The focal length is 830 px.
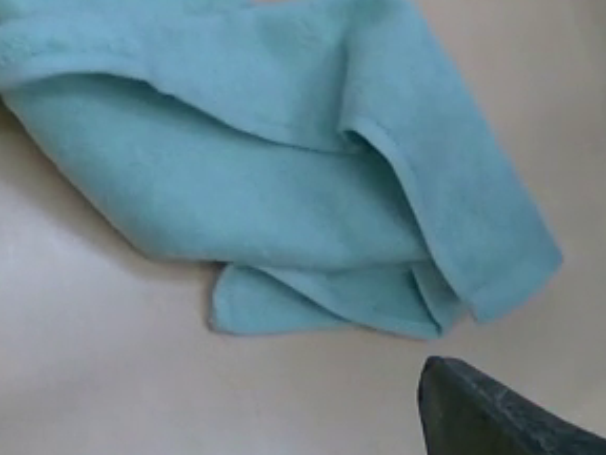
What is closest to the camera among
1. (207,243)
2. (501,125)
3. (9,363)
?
(9,363)

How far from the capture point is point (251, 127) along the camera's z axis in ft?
1.093

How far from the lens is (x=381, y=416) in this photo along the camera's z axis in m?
0.361

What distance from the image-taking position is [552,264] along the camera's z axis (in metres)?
0.376

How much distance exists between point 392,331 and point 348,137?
0.291ft

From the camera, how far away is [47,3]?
29.3cm

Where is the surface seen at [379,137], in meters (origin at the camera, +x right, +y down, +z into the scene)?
(0.029, -0.034, 0.323)

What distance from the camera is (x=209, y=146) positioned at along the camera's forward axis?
0.325 meters

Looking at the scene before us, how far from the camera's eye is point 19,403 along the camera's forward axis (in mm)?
272

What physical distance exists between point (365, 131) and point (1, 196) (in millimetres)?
137

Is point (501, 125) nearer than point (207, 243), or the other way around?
point (207, 243)

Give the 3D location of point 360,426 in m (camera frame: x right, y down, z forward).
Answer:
(0.025, 0.086, 0.353)

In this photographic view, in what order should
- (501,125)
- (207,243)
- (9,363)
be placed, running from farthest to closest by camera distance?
(501,125), (207,243), (9,363)

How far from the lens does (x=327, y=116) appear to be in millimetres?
353

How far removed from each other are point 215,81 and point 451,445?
0.739 ft

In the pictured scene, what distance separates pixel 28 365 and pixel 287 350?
0.108 m

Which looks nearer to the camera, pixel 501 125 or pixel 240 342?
pixel 240 342

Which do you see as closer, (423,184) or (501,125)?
(423,184)

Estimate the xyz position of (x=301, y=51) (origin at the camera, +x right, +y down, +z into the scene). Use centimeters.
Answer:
(-0.1, -7.6, 36.4)

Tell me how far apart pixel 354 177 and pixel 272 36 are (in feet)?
0.229

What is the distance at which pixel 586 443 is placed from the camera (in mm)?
101

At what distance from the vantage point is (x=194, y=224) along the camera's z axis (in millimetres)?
310

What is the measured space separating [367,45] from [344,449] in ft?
0.554
